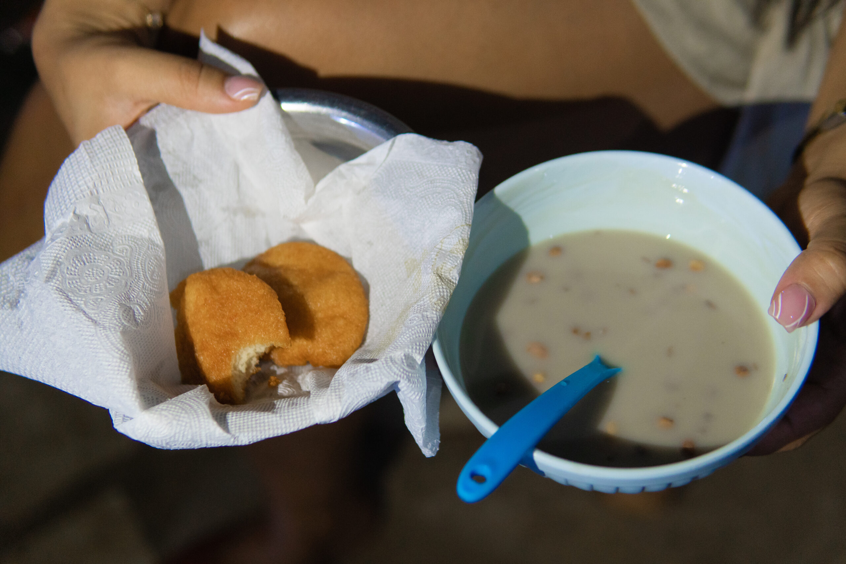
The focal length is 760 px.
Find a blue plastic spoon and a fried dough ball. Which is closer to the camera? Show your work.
Blue plastic spoon: at (525, 432), depth ≈ 27.9 cm
Fried dough ball: at (226, 329), depth ≈ 34.6 cm
Compare the depths: 27.9 < 34.6
Answer: blue plastic spoon
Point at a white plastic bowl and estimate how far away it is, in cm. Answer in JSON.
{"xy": [650, 212], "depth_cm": 36.4}
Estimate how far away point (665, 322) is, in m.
0.334
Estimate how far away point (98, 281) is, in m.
0.329
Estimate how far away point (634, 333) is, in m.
0.331
